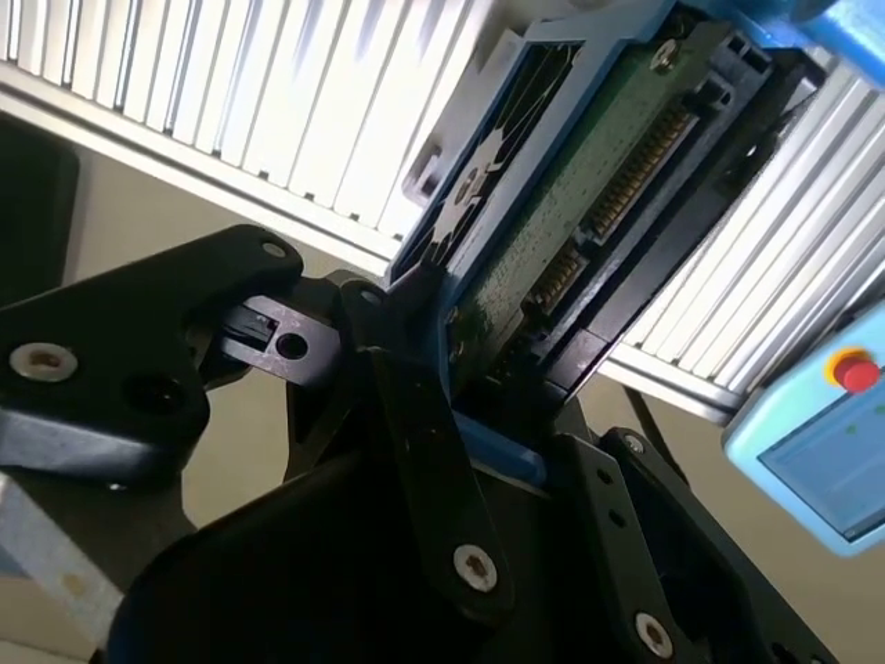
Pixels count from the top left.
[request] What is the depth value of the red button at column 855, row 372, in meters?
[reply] 0.443 m
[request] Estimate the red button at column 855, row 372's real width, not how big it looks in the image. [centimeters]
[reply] 3.1 cm
